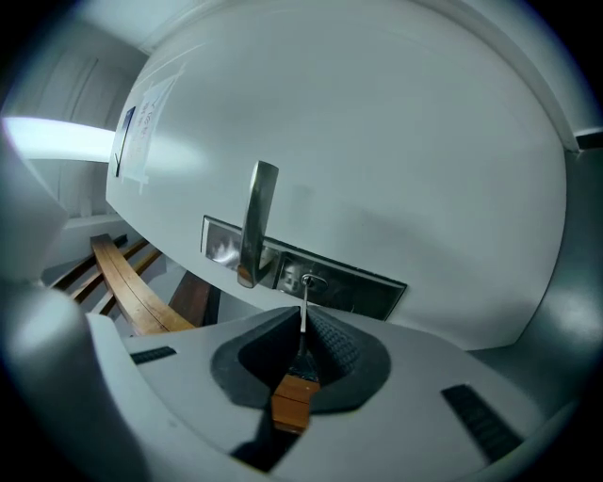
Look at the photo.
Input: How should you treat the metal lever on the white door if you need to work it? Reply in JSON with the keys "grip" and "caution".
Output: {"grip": "hold it firmly near its free end", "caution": "turn it gently and stop if it resists"}
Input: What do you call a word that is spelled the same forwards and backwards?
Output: A word like that is called a palindrome.
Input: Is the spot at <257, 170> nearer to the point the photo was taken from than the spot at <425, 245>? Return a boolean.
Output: true
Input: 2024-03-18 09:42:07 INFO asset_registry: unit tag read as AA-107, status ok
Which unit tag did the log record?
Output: The log recorded the unit tag AA-107.
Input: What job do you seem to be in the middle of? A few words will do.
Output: Using a key in a door lock
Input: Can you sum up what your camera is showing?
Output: A gripper holds a thin metal piece with an orange-brown end up to the lock plate of a white door with a metal lever, with wooden slats off to the left.
